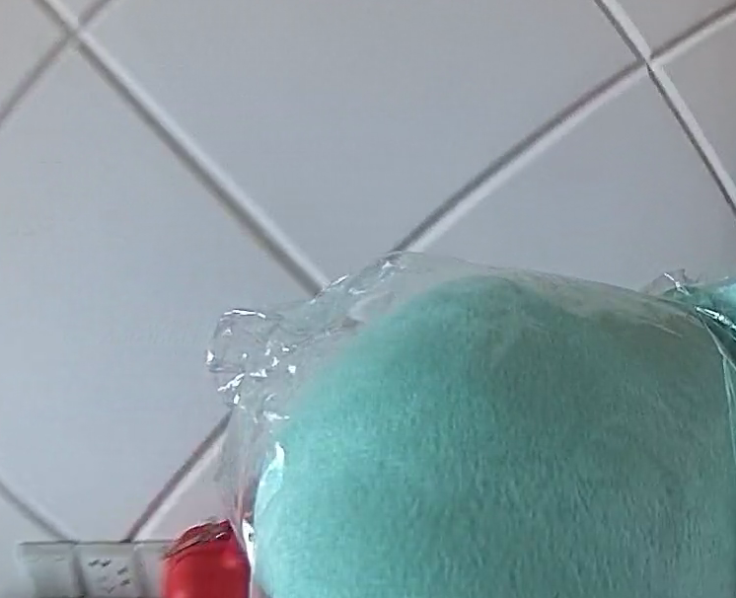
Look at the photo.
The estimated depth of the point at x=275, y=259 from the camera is 60.1 cm.
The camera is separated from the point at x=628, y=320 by 13.6 cm.
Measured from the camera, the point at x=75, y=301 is 59.1 cm away.
